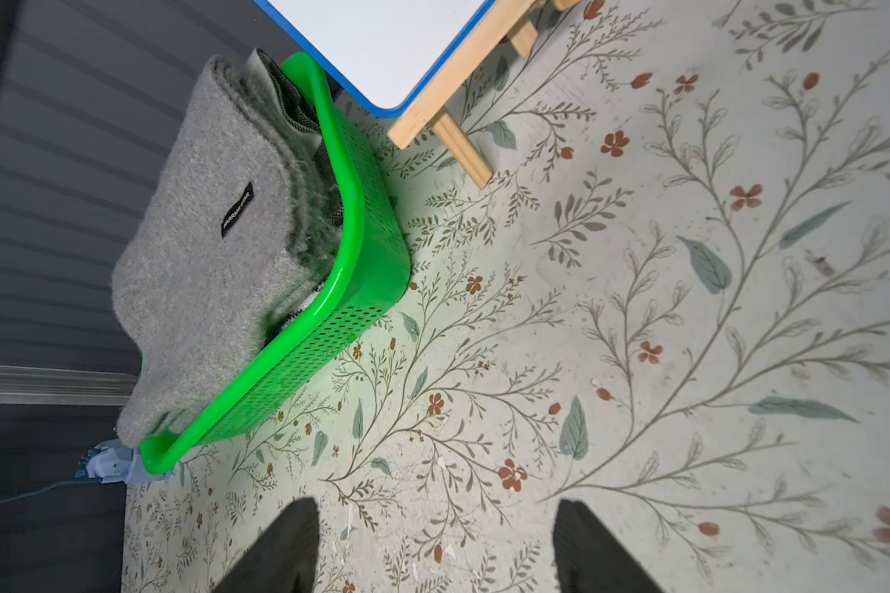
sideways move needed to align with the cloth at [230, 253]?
Close to 17.4 centimeters to the left.
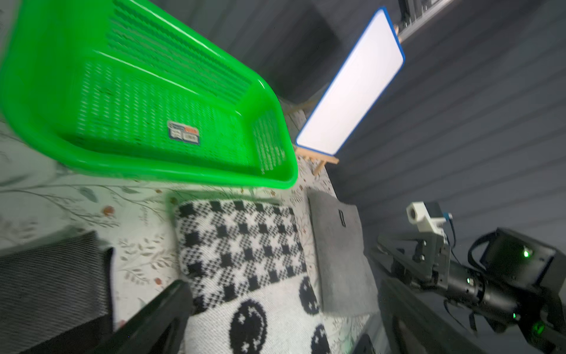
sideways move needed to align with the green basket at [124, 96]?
Close to 24.4 centimeters to the left.
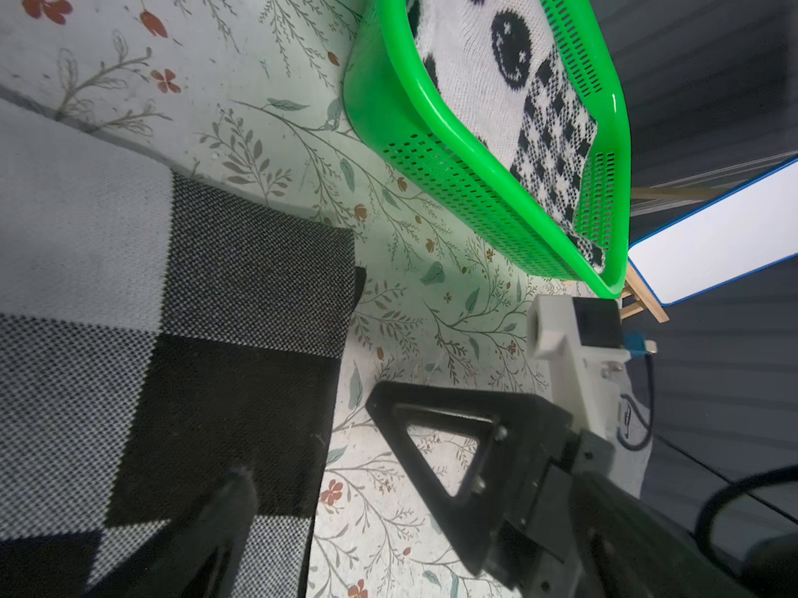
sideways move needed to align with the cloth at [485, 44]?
Close to 6.7 centimeters to the right.
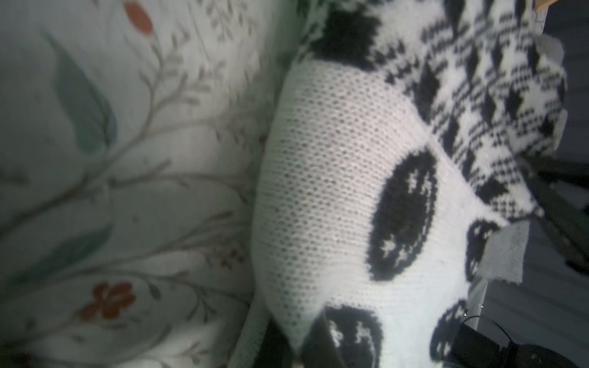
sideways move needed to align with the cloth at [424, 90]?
Close to 5.8 centimeters to the right.
